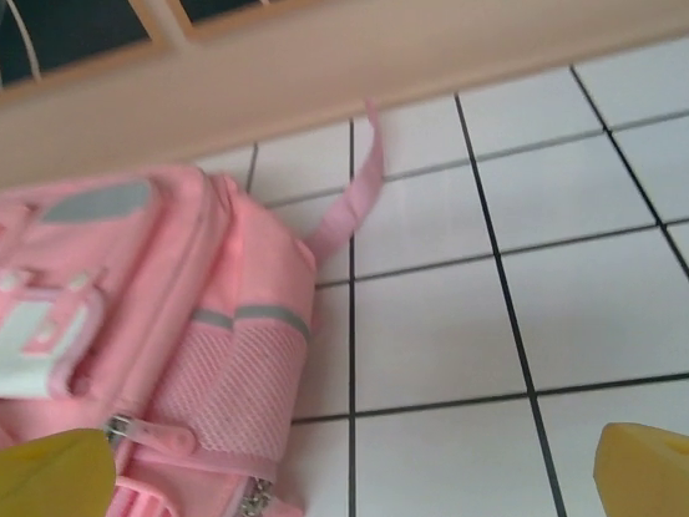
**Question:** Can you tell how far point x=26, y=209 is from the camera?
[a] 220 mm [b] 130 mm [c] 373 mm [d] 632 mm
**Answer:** c

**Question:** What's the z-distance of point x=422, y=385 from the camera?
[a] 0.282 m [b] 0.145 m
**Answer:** a

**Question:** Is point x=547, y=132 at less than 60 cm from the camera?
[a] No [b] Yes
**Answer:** b

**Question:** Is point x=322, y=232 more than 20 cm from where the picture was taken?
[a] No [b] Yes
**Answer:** b

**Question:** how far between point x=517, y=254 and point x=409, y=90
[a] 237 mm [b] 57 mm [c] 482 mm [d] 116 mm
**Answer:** a

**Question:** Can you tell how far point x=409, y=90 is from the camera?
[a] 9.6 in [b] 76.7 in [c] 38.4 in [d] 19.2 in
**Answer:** d

